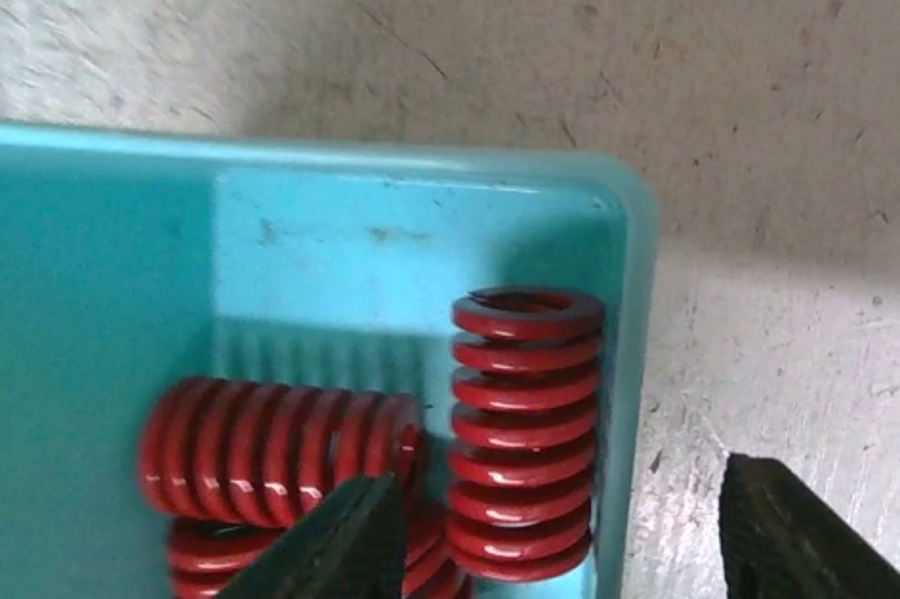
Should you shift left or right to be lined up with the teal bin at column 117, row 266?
left
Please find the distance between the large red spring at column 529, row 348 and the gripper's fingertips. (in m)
0.042
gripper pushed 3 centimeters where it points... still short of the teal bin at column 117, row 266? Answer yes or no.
yes
